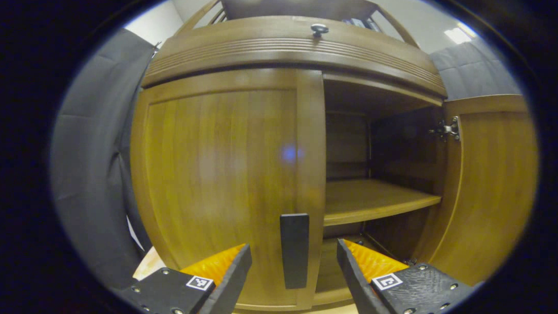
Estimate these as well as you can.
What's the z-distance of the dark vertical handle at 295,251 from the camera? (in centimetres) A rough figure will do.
about 16cm

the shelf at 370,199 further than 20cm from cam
yes

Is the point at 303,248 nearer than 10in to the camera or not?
yes

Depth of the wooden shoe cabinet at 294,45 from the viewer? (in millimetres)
about 188mm

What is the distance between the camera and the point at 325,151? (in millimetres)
about 193mm

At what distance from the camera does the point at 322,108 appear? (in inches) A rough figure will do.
about 8in

